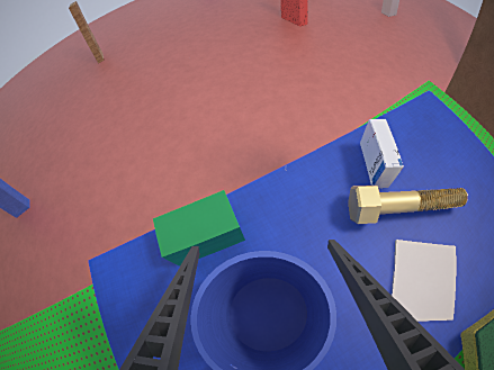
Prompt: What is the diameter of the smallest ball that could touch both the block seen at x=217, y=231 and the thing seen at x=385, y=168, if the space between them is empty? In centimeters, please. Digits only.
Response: 13

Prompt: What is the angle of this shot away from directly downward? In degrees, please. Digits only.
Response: 29

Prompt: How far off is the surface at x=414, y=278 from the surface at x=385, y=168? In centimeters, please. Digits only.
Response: 10

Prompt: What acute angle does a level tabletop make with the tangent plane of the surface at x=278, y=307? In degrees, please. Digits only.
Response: 0

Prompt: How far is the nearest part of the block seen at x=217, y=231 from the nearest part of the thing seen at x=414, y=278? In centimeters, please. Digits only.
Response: 14

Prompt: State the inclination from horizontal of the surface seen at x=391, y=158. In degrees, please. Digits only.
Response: 1

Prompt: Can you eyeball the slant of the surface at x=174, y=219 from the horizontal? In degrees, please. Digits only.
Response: 0

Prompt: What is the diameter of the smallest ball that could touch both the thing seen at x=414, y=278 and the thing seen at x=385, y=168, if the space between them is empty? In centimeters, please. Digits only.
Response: 5

